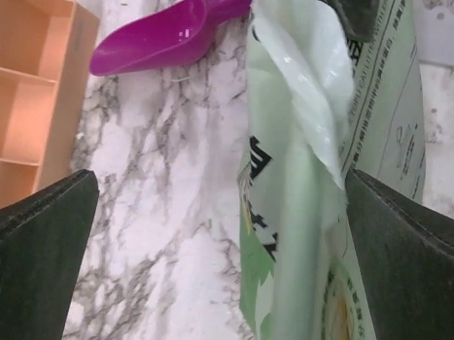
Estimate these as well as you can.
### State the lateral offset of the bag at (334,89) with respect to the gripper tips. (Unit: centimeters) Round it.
For the bag at (334,89): 4 cm right.

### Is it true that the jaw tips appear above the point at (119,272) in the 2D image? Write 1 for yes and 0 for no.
1.

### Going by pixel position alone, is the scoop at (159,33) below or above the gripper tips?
The scoop at (159,33) appears above the gripper tips in the picture.

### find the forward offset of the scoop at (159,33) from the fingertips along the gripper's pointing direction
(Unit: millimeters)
The scoop at (159,33) is 246 mm ahead.

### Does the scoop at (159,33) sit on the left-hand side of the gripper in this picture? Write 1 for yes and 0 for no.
1

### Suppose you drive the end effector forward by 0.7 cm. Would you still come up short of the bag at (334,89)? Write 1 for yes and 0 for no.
1

